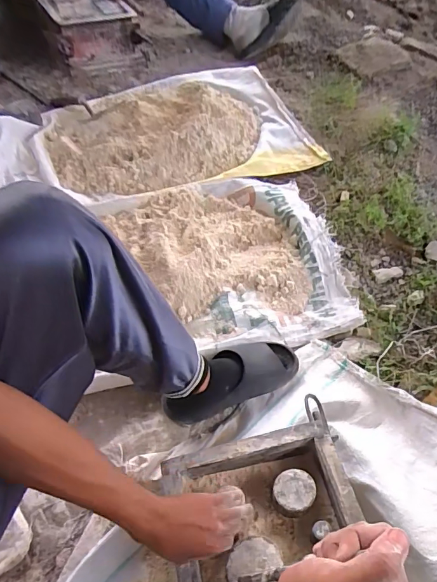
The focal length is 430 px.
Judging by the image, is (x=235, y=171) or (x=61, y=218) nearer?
(x=61, y=218)

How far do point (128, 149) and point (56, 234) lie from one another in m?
0.88

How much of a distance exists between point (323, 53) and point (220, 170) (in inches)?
27.47

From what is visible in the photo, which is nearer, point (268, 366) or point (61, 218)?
point (61, 218)

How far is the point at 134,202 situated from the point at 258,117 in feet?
1.55

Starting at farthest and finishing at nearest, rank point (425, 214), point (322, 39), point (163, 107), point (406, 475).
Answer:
point (322, 39) > point (163, 107) > point (425, 214) > point (406, 475)

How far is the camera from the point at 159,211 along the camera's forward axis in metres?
1.06

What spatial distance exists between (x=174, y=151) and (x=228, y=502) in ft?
2.99

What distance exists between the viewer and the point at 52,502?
66.1 cm

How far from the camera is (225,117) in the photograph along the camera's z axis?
1.27m

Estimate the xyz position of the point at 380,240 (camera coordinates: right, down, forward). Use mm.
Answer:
(387, -104, 1022)

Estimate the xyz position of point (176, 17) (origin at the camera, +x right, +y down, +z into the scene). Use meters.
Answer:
(-0.125, -0.905, 1.786)

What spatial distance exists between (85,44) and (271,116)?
1.891 ft

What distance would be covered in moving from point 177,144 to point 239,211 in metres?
0.25

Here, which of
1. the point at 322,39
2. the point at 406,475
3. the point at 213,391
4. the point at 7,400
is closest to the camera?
the point at 7,400

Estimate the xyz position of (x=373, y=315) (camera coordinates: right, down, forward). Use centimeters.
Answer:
(32.9, 6.1, 87.6)

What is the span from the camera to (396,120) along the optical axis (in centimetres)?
127.0

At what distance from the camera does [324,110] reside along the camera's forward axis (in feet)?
4.54

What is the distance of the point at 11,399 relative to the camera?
0.33 metres

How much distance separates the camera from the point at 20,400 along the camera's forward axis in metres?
0.34

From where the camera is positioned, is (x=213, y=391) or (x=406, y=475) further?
(x=213, y=391)

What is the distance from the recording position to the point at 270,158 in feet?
4.00

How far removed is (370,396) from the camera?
705mm
